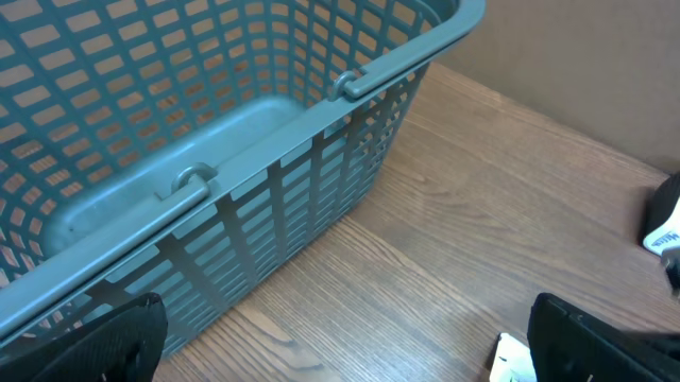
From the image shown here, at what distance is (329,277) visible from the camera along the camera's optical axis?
41.7 centimetres

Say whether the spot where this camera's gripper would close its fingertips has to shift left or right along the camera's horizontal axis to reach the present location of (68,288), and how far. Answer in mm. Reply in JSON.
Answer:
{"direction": "left", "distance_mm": 98}

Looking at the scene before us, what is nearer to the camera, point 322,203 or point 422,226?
point 322,203

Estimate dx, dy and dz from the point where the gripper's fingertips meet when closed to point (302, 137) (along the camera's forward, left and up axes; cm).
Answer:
(8.3, 1.9, 6.2)

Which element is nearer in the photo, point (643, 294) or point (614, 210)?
point (643, 294)

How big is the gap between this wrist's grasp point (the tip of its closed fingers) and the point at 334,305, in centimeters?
31.9

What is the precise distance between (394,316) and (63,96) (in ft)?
1.36

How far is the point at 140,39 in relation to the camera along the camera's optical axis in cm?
35.6

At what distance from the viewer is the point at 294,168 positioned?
23.0cm

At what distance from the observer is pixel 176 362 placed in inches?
14.06

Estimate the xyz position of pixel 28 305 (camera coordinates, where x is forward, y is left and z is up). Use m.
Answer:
(0.118, 0.108, -0.039)

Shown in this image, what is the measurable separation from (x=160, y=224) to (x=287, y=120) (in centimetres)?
39.4

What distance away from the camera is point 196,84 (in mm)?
431

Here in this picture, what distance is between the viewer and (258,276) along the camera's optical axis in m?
0.34

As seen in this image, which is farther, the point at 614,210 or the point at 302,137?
the point at 614,210

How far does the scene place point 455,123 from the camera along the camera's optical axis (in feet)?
1.88

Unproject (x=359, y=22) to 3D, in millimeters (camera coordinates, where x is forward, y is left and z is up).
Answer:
(354, -19, 174)

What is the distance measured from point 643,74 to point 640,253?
0.25 m

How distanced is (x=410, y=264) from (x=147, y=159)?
36.2 cm

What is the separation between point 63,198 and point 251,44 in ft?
0.96

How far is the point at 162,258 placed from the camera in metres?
0.19

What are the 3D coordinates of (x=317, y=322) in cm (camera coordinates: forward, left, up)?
(38.7, 2.7, -14.7)

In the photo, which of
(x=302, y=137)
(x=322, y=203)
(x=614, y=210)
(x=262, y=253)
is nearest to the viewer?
(x=302, y=137)

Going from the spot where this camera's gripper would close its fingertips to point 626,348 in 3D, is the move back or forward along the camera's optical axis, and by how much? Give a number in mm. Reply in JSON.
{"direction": "back", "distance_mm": 31}

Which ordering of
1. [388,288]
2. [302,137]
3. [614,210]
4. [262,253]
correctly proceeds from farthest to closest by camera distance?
[614,210]
[388,288]
[262,253]
[302,137]

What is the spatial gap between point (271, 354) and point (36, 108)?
33.5 centimetres

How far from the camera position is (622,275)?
1.450 ft
